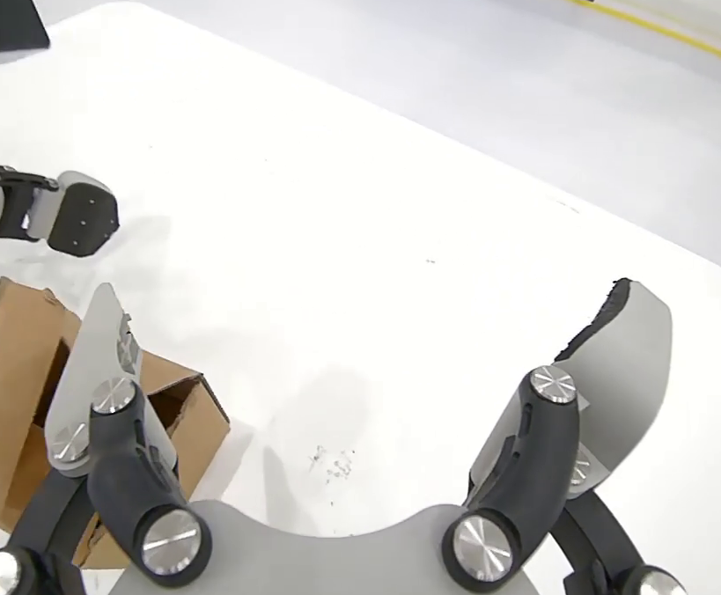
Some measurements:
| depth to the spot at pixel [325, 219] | 35.2 centimeters |
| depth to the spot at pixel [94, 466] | 7.4 centimeters |
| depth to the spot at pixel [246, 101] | 42.4 centimeters |
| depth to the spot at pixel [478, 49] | 171.9 centimeters |
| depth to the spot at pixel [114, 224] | 29.0 centimeters |
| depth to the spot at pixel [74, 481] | 8.1 centimeters |
